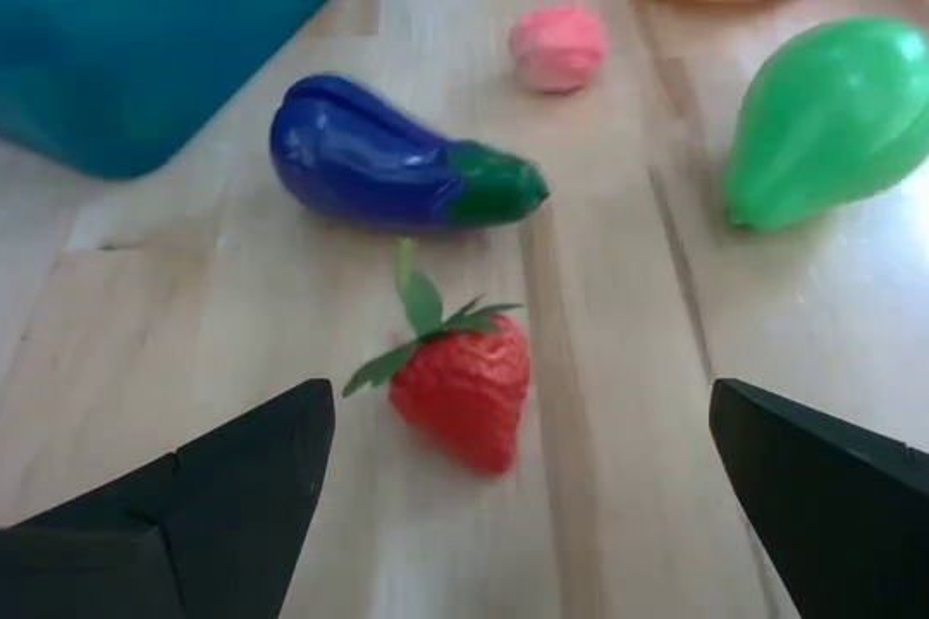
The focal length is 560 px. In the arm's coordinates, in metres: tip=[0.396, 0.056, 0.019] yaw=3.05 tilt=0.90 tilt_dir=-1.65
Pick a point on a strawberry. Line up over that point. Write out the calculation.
Strawberry: at (461, 387)
Where the gripper would land: (531, 445)
Offset right in the picture ≈ -0.015 m
Offset up in the picture ≈ 0.005 m
Picture right, in the arm's axes = (cos(yaw), sin(yaw)) = (cos(3.05), sin(3.05)) = (-0.996, 0.091)
Picture up, in the arm's axes = (-sin(yaw), cos(yaw)) = (-0.091, -0.996)
Move = offset right × picture right + offset up × picture up = -0.015 × (-0.996, 0.091) + 0.005 × (-0.091, -0.996) = (0.014, -0.006) m
Goal = tip + move = (0.396, 0.056) + (0.014, -0.006) = (0.410, 0.050) m
Distance to move = √(0.014² + (-0.006)²) = 0.015 m
Lined up before moving (within 0.02 m)? 0.015 < 0.02, so yes
